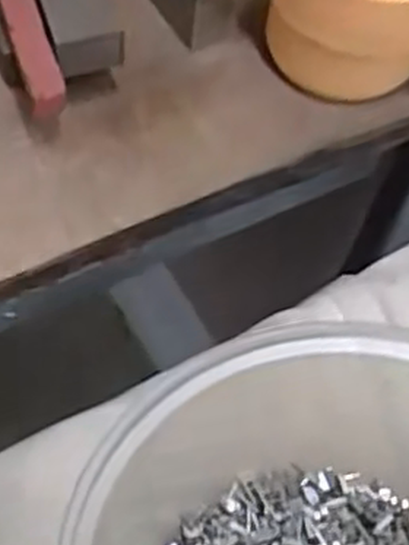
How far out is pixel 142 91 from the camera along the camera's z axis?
0.327 meters

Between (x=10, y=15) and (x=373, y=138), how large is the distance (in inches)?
5.32

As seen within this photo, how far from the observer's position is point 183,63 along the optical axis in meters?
0.335

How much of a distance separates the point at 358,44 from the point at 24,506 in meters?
0.188

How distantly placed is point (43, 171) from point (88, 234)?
0.034 metres

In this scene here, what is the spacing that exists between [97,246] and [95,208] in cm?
1.5

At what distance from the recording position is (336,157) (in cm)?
32.4

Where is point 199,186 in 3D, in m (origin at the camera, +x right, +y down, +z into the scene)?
(-0.002, -0.029, 0.302)

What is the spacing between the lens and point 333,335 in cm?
22.4

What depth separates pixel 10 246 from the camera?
28.2 cm

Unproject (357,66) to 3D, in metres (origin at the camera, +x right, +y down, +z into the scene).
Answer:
(0.051, -0.069, 0.314)

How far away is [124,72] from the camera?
1.073 ft

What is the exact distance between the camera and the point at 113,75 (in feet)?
1.064

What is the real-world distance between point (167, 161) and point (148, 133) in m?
0.014

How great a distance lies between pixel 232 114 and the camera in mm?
320

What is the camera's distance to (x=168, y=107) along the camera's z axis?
32.2 cm

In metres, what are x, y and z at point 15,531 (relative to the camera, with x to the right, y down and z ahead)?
(-0.059, 0.081, 0.254)

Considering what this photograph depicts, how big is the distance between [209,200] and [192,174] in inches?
0.43
